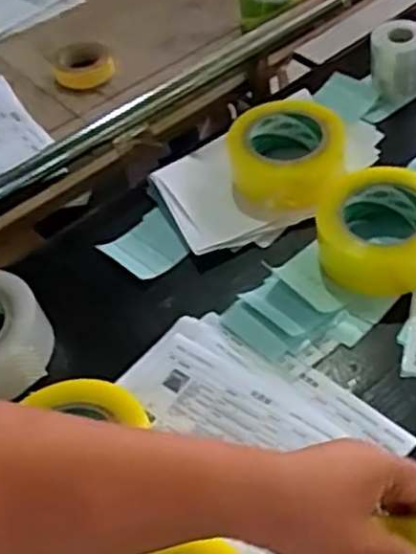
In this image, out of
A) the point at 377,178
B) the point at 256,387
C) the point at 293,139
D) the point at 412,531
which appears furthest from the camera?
the point at 293,139

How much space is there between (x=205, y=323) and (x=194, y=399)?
0.083 metres

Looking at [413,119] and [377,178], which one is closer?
[377,178]

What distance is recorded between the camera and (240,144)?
2.640 feet

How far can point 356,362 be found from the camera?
0.626 m

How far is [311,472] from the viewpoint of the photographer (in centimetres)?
37.5

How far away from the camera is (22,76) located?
38.09 inches

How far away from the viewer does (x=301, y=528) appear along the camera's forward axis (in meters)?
0.372

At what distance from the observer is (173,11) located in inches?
41.69

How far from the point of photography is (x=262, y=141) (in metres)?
0.820

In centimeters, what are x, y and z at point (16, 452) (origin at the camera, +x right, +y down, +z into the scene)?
(-9.3, 8.8, 36.4)

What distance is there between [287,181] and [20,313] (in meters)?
0.299

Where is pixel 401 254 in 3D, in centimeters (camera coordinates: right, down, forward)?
(18.3, -2.0, 65.0)

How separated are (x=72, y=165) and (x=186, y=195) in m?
0.131

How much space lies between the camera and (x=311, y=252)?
2.344ft

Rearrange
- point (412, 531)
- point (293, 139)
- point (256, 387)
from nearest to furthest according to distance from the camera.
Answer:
point (412, 531) < point (256, 387) < point (293, 139)

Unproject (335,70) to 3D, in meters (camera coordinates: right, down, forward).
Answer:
(0.166, -0.262, 0.915)

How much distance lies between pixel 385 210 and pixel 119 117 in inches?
11.88

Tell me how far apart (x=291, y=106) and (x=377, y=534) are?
0.546 m

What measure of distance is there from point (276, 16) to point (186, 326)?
1.528 feet

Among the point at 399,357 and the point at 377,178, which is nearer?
the point at 399,357

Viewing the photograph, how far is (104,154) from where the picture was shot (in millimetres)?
825
